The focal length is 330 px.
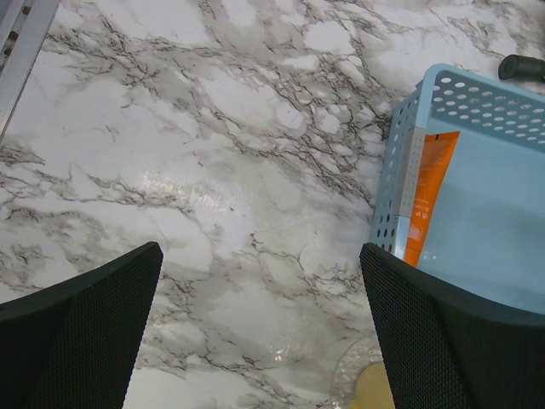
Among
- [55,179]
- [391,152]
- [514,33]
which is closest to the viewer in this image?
[55,179]

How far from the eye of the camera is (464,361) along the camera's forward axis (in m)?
0.069

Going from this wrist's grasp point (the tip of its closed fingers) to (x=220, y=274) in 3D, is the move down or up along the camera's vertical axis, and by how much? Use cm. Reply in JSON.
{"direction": "down", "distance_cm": 4.6}

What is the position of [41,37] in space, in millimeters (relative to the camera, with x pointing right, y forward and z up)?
(-227, 319, 165)

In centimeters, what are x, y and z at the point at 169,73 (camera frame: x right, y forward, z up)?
(-10.7, 33.5, 13.6)

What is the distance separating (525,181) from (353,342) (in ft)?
0.932

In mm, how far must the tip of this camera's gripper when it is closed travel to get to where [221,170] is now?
201

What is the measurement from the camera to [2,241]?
29.7cm

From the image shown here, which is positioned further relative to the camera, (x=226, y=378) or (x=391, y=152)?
(x=391, y=152)

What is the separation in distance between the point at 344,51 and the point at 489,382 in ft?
1.230

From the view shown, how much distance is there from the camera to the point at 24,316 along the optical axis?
71 mm

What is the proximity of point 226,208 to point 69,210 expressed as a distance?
14.5cm

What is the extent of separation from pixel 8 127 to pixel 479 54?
1.702 feet

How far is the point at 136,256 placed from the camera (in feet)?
0.416

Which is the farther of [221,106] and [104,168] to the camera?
[221,106]

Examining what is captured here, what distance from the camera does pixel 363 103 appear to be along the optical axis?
0.370 m

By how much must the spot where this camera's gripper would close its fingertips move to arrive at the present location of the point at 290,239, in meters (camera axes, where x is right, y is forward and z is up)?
(0.023, 0.194, -0.013)

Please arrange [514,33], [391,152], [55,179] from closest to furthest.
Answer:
[55,179]
[391,152]
[514,33]

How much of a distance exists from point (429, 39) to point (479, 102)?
0.114m

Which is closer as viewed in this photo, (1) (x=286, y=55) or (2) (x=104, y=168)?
(2) (x=104, y=168)

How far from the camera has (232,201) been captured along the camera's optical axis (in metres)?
0.336

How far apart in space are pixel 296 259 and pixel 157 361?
164mm

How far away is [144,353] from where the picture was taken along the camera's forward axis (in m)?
0.310

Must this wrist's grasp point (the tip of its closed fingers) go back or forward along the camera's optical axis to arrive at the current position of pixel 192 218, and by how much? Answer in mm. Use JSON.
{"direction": "forward", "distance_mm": 179}

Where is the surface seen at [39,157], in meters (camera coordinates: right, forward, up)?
(-0.220, 0.308, 0.048)

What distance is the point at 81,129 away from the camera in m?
0.316

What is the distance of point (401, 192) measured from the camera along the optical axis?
0.282 meters
